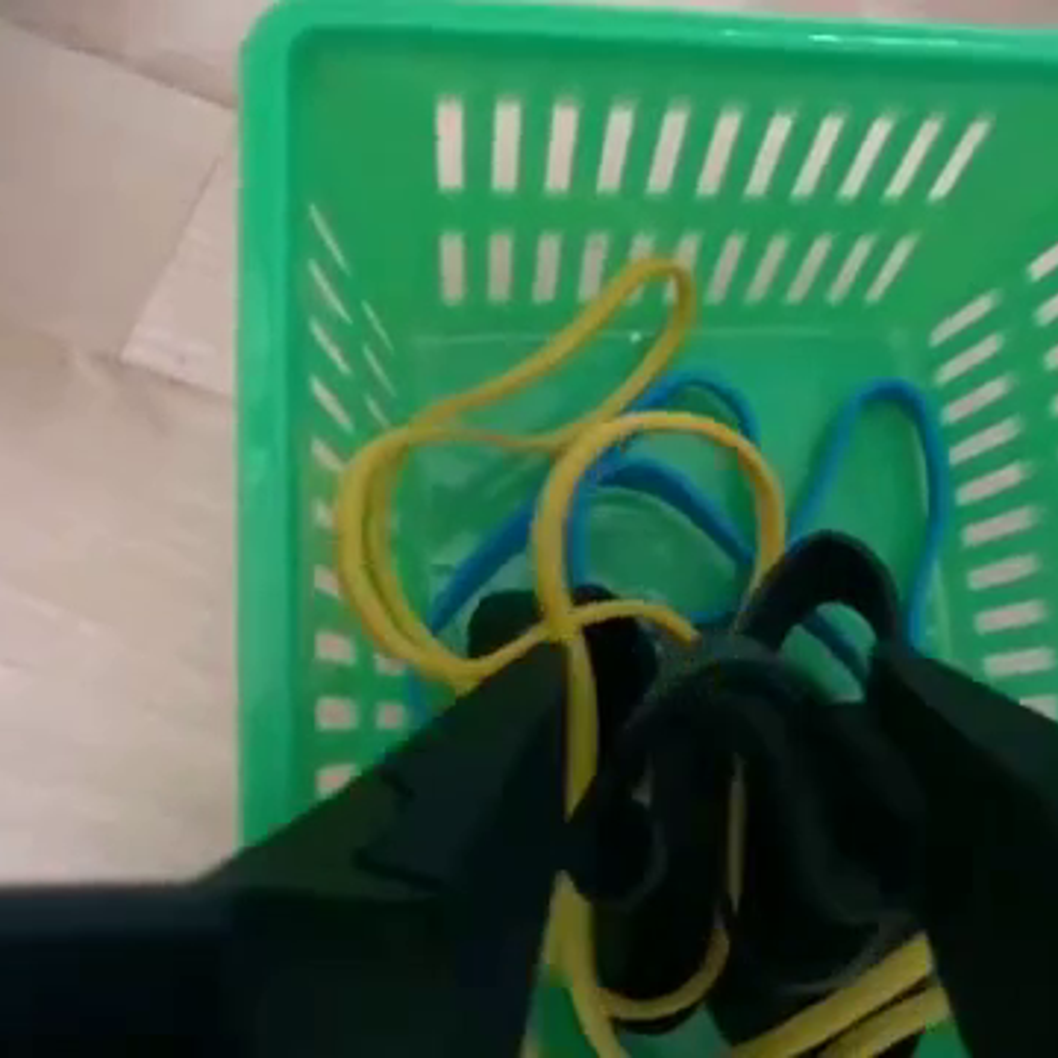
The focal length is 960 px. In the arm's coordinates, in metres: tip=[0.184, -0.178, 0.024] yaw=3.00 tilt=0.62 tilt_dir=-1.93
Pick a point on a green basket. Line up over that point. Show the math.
Green basket: pixel (736, 442)
Going straight down, the gripper lands at: (728, 688)
Offset right in the picture ≈ 0.007 m
Offset up in the picture ≈ 0.036 m
Picture right, in the arm's axes = (cos(yaw), sin(yaw)) = (cos(3.00), sin(3.00)) = (-0.990, 0.141)
Picture up, in the arm's axes = (-sin(yaw), cos(yaw)) = (-0.141, -0.990)
Move = offset right * picture right + offset up * picture up = 0.007 * (-0.990, 0.141) + 0.036 * (-0.141, -0.990) = (-0.012, -0.035) m
Target = tip + move = (0.184, -0.178) + (-0.012, -0.035) = (0.172, -0.213) m
Distance to move = sqrt((-0.012)^2 + (-0.035)^2) = 0.037 m
Lined up before moving (within 0.02 m)? 0.037 >= 0.02, so no
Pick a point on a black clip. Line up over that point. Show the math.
Black clip: pixel (806, 601)
Going straight down, the gripper lands at: (728, 688)
Offset right in the picture ≈ 0.015 m
Offset up in the picture ≈ 0.012 m
Picture right, in the arm's axes = (cos(yaw), sin(yaw)) = (cos(3.00), sin(3.00)) = (-0.990, 0.141)
Picture up, in the arm's axes = (-sin(yaw), cos(yaw)) = (-0.141, -0.990)
Move = offset right * picture right + offset up * picture up = 0.015 * (-0.990, 0.141) + 0.012 * (-0.141, -0.990) = (-0.017, -0.010) m
Target = tip + move = (0.184, -0.178) + (-0.017, -0.010) = (0.167, -0.188) m
Distance to move = sqrt((-0.017)^2 + (-0.010)^2) = 0.01972 m
Lined up before moving (within 0.02 m)? 0.01972 < 0.02, so yes
